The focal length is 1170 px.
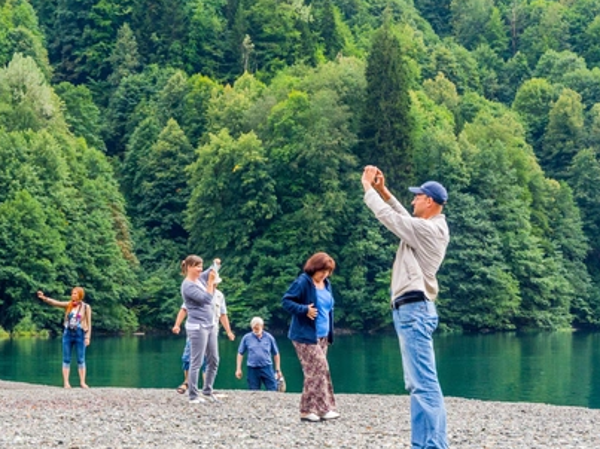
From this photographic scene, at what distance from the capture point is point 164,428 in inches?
646

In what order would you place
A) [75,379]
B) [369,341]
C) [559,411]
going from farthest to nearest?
[369,341] > [75,379] > [559,411]

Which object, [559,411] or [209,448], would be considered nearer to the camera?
[209,448]

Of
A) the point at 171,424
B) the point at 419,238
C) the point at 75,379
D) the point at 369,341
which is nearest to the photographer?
the point at 419,238

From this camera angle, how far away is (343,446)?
13974mm

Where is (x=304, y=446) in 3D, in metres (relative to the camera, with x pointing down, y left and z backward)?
(2.70, -0.05, -14.11)

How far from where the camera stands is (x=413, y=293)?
38.0 feet

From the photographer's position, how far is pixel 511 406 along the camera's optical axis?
24.2 m

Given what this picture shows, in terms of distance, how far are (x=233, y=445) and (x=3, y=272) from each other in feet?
220

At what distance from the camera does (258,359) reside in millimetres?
24809

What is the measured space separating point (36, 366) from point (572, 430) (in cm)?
3207

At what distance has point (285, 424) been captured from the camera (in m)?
16.7

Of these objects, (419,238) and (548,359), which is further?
(548,359)

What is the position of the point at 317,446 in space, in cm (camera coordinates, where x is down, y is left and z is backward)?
(269, -22, -1406)

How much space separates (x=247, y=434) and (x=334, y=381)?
24.6 meters

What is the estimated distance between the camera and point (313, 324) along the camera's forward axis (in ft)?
54.5

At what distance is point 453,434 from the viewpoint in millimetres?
15553

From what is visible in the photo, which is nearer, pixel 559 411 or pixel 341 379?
pixel 559 411

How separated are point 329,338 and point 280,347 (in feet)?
157

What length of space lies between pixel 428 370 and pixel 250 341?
13.7 m

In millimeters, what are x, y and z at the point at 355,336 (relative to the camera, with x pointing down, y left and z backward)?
(7640, -3735, -79431)

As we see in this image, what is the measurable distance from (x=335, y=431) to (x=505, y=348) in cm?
5029

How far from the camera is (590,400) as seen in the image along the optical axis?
3429 cm
